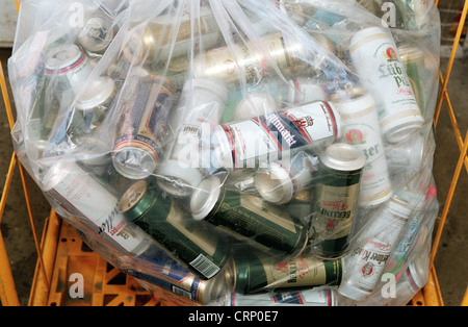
- How much length does the flattened can near (276, 135) have? In inches, please.
- roughly 6.6 inches
- How much length does the can top near (342, 157) have? In inches, please.
- roughly 2.3 inches
- How much length does the green beer can near (248, 218) have? In inches, please.
- roughly 6.3 inches
- Is the width of the flattened can near (276, 135) above 4 inches? Write 1 for yes and 0 for no.
- 0
- Using depth, how far is the can top near (342, 157) from the green beer can near (248, 218)? In inches, please.
- roughly 5.7 inches
